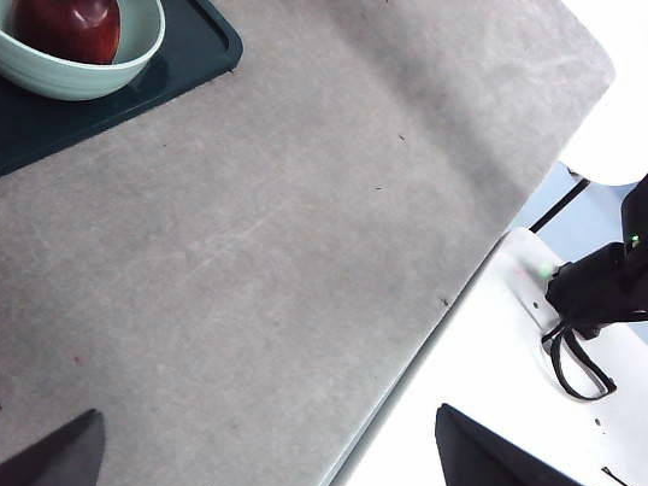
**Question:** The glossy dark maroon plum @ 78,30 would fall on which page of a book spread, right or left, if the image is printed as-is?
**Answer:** left

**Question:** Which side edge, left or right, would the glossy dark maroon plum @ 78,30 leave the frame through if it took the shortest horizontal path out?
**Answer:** left

